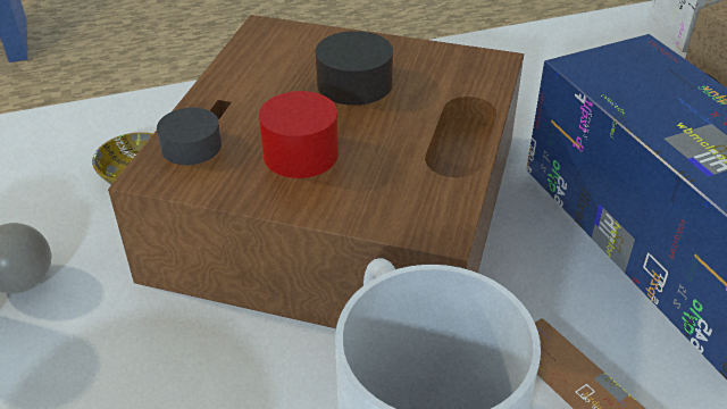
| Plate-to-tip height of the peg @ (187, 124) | 1.5 cm |
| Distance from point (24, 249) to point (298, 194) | 16.3 cm |
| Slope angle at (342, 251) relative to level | 90° |
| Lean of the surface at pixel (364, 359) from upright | 0° |
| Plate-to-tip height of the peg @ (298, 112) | 2.9 cm |
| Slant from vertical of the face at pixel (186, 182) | 90° |
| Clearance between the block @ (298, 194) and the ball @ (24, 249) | 4.6 cm |
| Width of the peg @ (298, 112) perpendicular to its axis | 4.3 cm |
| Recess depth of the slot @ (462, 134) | 1.7 cm |
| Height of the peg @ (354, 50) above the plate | 2.5 cm |
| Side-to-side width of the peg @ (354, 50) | 4.8 cm |
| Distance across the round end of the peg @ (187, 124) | 3.5 cm |
